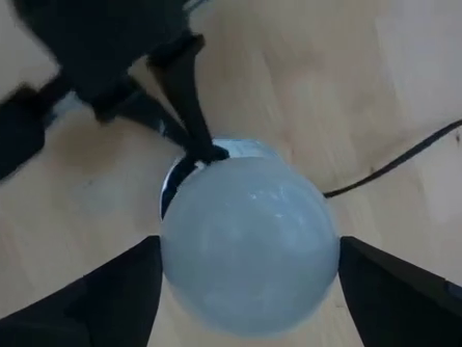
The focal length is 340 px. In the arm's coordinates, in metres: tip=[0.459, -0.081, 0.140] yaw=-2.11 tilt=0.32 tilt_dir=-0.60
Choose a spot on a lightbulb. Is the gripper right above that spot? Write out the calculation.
Lightbulb: pixel (250, 240)
Spot straight below the gripper: (250, 246)
Gap right in the image ≈ -0.001 m
Gap up in the image ≈ 0.003 m
Image right, in the arm's axes = (cos(yaw), sin(yaw)) = (cos(-2.11), sin(-2.11)) = (-0.513, -0.858)
Image up, in the arm's axes = (-sin(yaw), cos(yaw)) = (0.858, -0.513)
Move = gap right × image right + gap up × image up = -0.001 × (-0.513, -0.858) + 0.003 × (0.858, -0.513) = (0.003, -0.001) m
New position = tip + move = (0.459, -0.081) + (0.003, -0.001) = (0.462, -0.082) m
Length of the move = √(0.003² + (-0.001)²) = 0.003 m
Lined up (within 0.02 m)? 0.003 < 0.02, so yes
